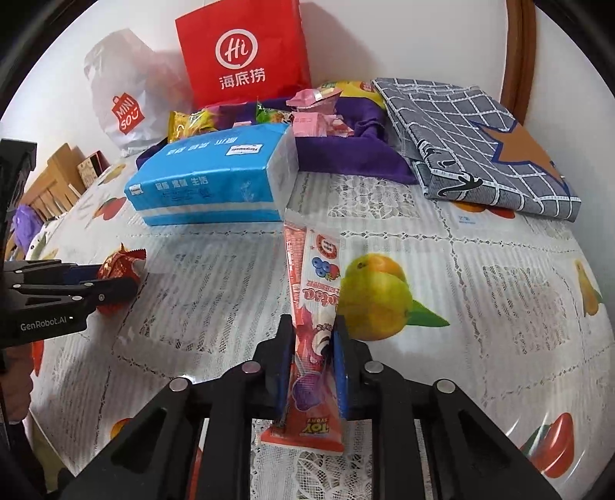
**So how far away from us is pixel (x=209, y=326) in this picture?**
Approximately 13.1 centimetres.

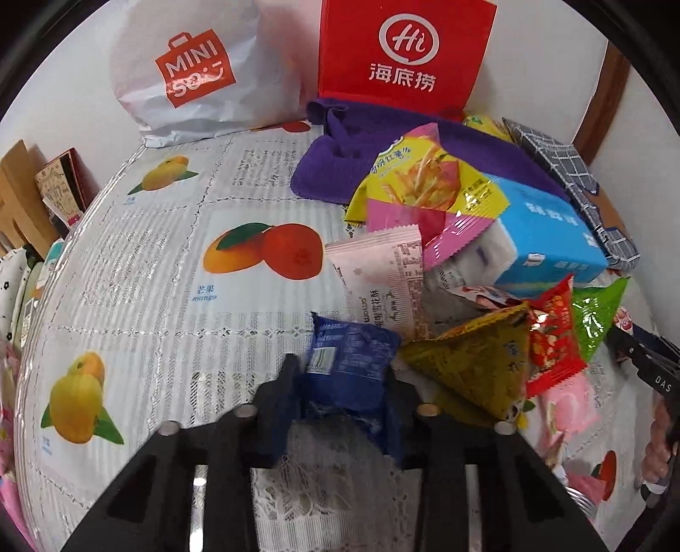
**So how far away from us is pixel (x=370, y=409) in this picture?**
Approximately 9.5 centimetres.

